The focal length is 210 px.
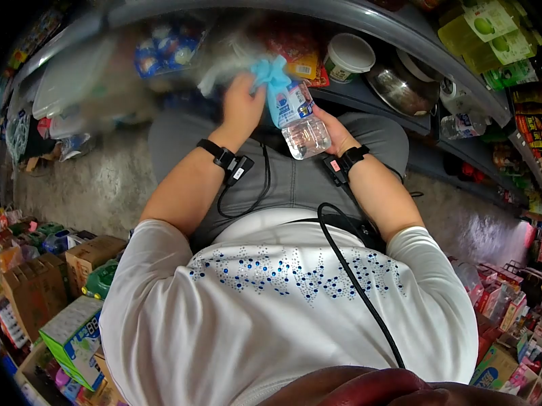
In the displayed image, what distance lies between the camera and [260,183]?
457 mm

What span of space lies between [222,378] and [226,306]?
0.072 metres

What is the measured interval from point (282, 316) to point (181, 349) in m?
0.104

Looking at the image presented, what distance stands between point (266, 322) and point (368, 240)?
0.307 meters

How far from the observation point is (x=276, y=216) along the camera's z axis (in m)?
0.401

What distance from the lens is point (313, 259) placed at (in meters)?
0.263

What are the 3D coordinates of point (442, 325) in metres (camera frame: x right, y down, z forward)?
(0.185, 0.132, 0.137)

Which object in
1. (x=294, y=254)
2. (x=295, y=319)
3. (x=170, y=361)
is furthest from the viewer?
(x=294, y=254)

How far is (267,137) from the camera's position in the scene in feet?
1.613

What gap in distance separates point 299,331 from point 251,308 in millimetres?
52

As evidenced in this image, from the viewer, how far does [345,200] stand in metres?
0.465

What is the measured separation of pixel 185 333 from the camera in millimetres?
148

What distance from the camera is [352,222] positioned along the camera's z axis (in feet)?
1.400

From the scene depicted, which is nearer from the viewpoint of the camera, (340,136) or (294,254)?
(294,254)

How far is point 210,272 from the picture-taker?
207 millimetres

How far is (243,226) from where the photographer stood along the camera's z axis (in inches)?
15.56

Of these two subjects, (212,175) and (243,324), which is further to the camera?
(212,175)

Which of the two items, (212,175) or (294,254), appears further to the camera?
(212,175)

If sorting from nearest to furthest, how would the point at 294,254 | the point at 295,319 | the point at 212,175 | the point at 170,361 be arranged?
the point at 170,361, the point at 295,319, the point at 294,254, the point at 212,175

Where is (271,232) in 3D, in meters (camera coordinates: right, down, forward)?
(0.001, 0.049, 0.341)

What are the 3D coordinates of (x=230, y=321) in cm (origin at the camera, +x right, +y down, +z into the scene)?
(-4.0, 11.0, 17.1)

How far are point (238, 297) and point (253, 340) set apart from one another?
0.047 m

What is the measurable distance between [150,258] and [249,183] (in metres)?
0.276
